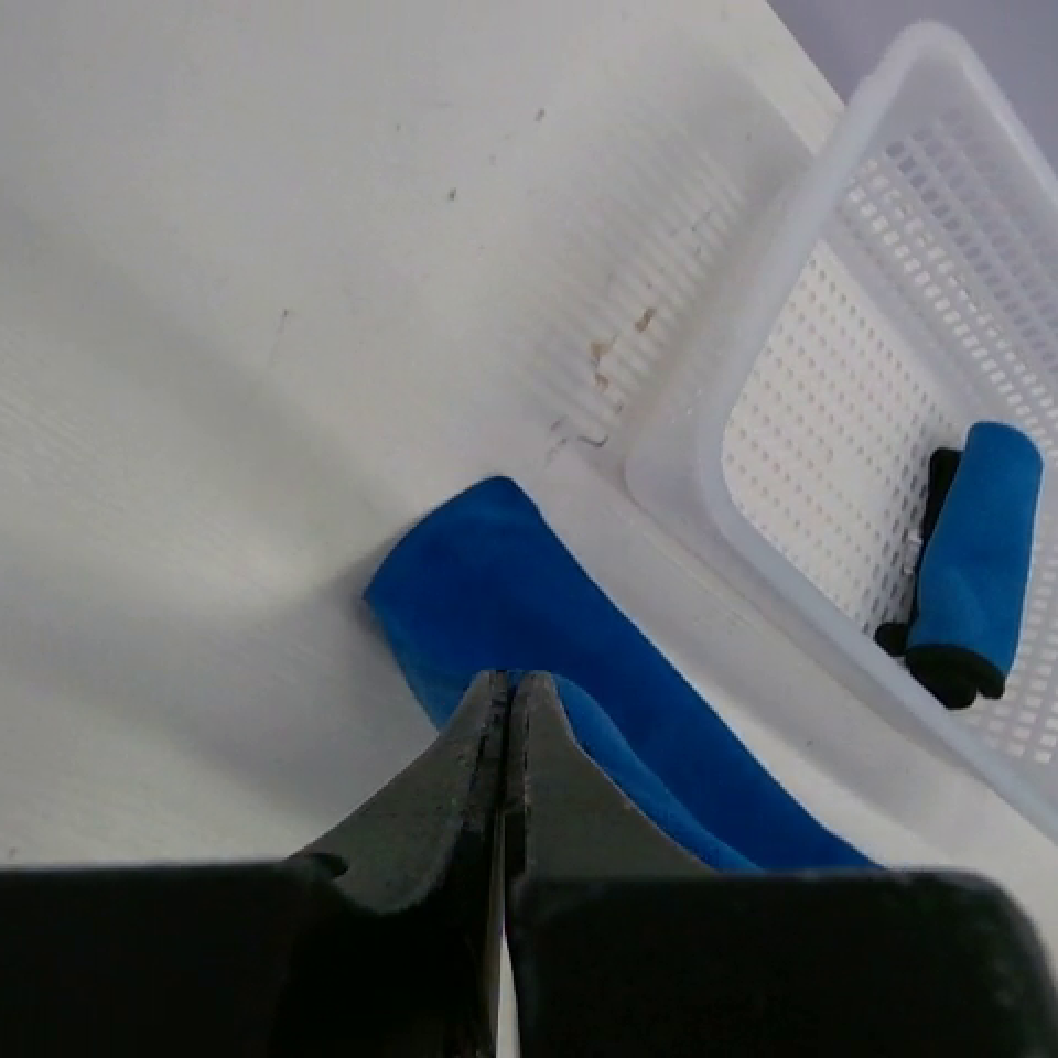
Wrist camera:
Tell me how wide the blue cloth at <975, 567> is.
(A) 5.5 cm
(B) 9.5 cm
(A) 5.5 cm
